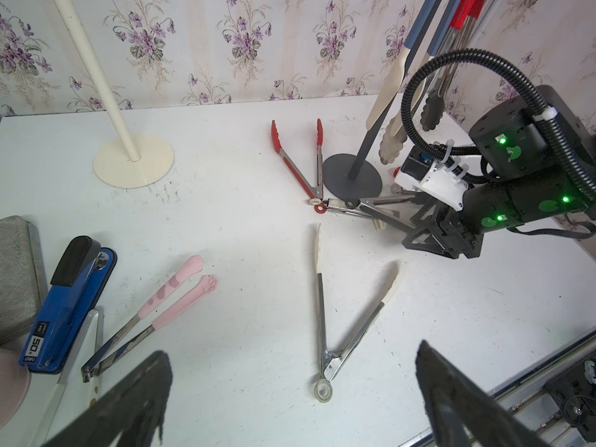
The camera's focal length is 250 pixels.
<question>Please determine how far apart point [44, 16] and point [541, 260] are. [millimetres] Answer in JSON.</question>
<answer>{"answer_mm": 1023}</answer>
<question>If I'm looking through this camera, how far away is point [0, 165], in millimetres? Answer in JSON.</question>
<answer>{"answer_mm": 427}</answer>
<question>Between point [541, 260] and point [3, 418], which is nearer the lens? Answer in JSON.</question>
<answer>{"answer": "point [3, 418]"}</answer>
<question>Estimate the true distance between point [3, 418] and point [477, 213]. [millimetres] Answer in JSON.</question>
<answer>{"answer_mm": 555}</answer>
